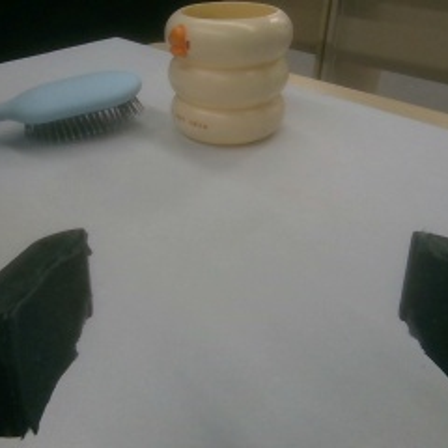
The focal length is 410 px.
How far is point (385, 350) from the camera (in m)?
0.19
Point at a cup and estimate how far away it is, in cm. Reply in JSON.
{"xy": [230, 73], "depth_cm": 31.5}
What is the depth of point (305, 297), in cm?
21.8
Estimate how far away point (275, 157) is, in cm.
33.9
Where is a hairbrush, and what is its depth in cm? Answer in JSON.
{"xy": [66, 105], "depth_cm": 34.8}
